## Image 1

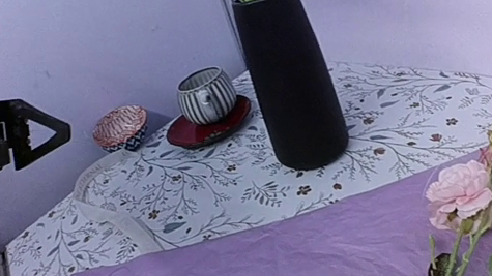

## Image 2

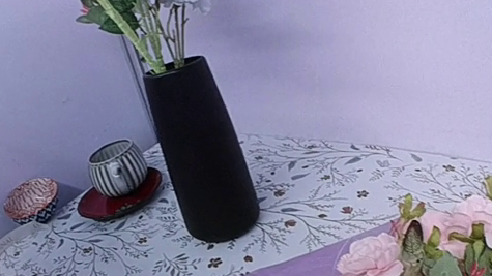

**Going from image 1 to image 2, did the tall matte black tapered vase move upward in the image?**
no

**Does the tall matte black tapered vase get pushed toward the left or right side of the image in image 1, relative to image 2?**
right

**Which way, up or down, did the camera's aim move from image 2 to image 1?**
down

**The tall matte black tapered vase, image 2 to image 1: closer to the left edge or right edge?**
right edge

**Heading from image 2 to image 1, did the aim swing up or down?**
down

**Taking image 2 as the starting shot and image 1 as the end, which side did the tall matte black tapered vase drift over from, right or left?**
left

